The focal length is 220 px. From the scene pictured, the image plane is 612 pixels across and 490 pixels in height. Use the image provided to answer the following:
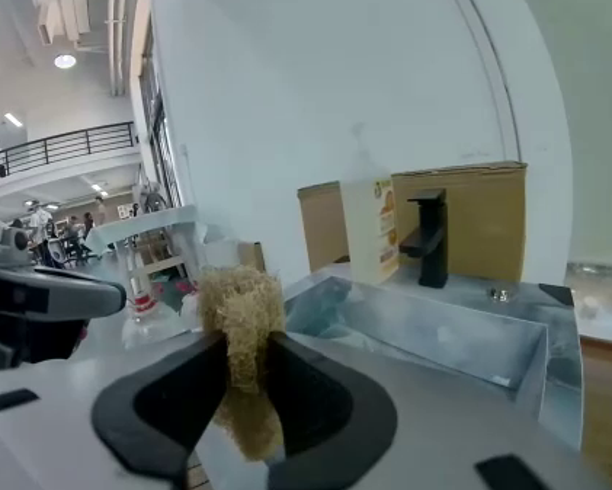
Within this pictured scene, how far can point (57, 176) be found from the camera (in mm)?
3160

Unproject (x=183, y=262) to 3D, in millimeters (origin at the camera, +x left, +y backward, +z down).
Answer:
(745, -1209, 119)

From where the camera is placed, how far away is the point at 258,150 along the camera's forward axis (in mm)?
864

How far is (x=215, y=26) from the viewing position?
77.0 centimetres

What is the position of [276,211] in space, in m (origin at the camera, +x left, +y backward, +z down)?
(0.118, -0.897, -0.139)

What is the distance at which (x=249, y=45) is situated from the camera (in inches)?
26.60

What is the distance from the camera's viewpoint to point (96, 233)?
2.561 feet

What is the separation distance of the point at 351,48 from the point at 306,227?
0.555m

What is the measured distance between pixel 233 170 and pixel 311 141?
0.585 m

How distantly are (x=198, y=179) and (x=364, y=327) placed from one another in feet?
5.183

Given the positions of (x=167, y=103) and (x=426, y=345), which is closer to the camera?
(x=426, y=345)

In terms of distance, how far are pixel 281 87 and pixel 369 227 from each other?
1.950ft

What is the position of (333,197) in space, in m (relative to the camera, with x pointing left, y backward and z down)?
(-0.082, -0.636, -0.138)

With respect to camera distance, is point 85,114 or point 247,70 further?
point 85,114

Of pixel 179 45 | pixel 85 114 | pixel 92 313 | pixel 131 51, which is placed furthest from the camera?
pixel 85 114

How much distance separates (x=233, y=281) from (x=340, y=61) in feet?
2.112

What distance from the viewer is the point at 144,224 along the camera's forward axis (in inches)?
37.38

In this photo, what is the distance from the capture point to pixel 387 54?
40.4cm

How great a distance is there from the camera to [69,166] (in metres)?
3.321

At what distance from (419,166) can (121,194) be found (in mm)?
6650

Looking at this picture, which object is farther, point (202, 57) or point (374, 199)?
point (202, 57)

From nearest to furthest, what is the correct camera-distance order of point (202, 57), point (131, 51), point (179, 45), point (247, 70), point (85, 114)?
point (247, 70) → point (202, 57) → point (179, 45) → point (131, 51) → point (85, 114)

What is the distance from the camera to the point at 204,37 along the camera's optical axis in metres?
0.871
